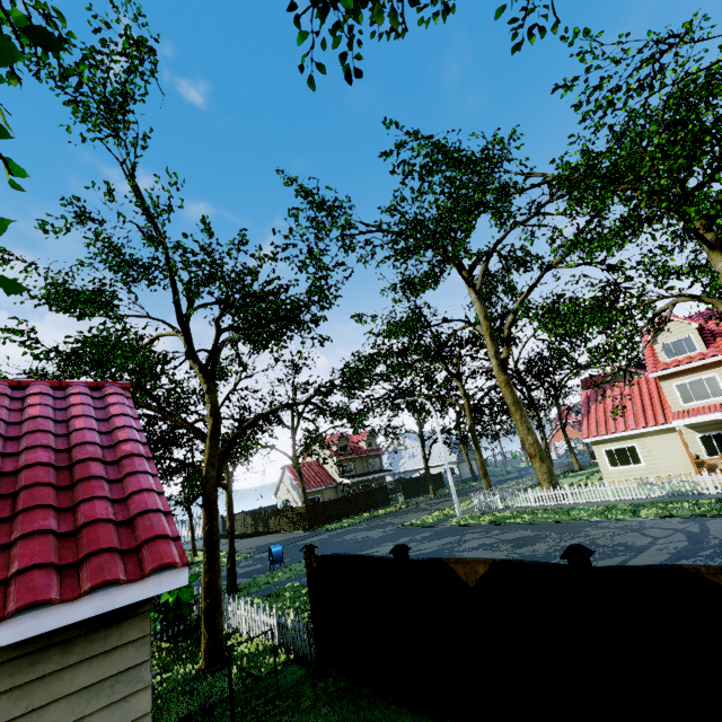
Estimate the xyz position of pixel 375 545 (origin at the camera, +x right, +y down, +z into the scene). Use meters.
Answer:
(0.83, 10.92, 21.38)

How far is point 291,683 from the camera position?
766 cm

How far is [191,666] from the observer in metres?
9.01

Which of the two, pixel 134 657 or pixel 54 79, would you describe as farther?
pixel 54 79

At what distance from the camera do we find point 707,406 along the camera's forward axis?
1975 cm

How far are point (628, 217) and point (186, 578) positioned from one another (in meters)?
16.2

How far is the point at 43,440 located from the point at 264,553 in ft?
81.3

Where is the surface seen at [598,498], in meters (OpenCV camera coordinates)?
(13.55, 7.82, 20.59)

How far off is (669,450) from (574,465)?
16.6 meters

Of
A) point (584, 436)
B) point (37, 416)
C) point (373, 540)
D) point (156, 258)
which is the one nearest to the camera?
point (37, 416)

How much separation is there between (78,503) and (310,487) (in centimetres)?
3979

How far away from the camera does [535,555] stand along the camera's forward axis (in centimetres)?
1373

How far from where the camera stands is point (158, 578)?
4113mm

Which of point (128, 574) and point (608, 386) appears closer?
point (128, 574)

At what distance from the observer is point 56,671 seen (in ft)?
12.1

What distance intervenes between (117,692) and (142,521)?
5.57ft

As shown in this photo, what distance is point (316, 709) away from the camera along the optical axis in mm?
6613

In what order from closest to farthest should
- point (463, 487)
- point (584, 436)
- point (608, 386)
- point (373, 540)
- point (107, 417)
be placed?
1. point (107, 417)
2. point (373, 540)
3. point (584, 436)
4. point (608, 386)
5. point (463, 487)

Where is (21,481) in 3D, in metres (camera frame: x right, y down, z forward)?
(-4.29, 1.52, 4.57)

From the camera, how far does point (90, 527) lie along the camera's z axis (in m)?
4.27

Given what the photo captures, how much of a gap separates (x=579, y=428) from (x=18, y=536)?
275ft

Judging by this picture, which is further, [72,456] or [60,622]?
[72,456]

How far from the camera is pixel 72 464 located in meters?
5.13
